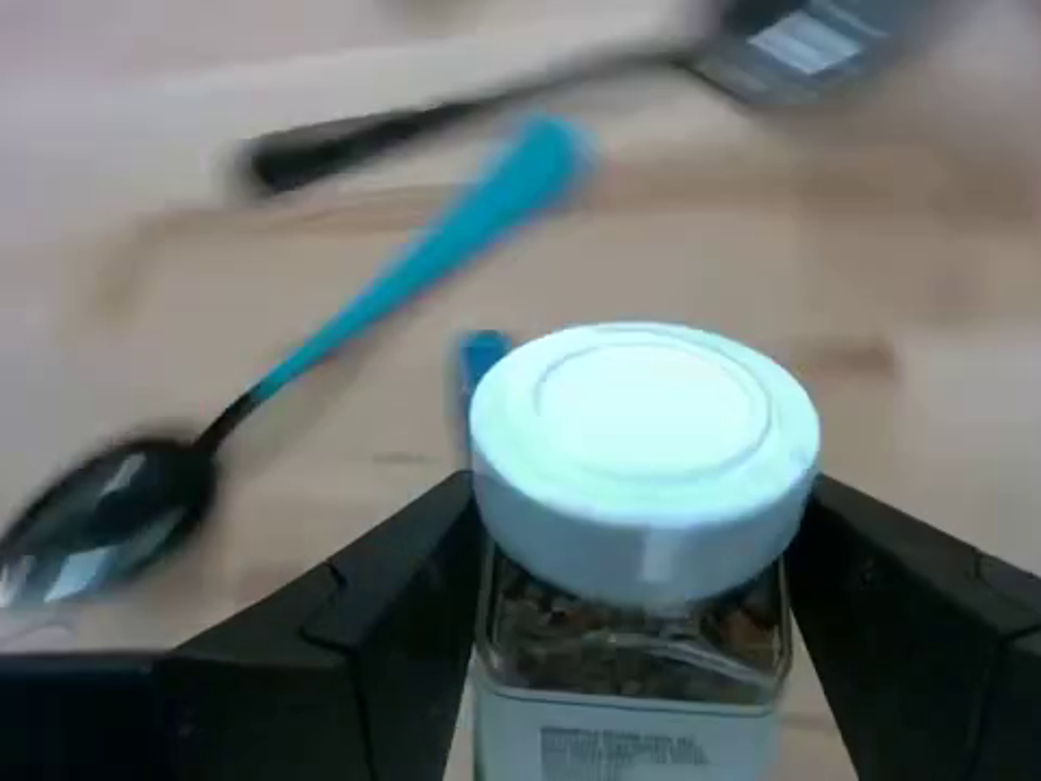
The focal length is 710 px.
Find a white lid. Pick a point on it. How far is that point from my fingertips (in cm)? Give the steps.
Where the fingertips would meet: pixel (646, 507), depth ≈ 10.9 cm
White lid: pixel (647, 432), depth ≈ 8.7 cm
Ahead = object depth − fingertip depth = 8.7 − 10.9 = -2.2 cm
Right of the fingertips ≈ -0.2 cm
Down from the fingertips ≈ -1.3 cm
Distance = √(ahead² + right² + down²) = √((-2.2)² + (-0.2)² + (-1.3)²) = 2.6 cm
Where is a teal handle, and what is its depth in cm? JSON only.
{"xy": [530, 176], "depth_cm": 18.6}
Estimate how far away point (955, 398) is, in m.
0.155
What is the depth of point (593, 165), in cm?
18.5
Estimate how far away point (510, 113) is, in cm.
19.3
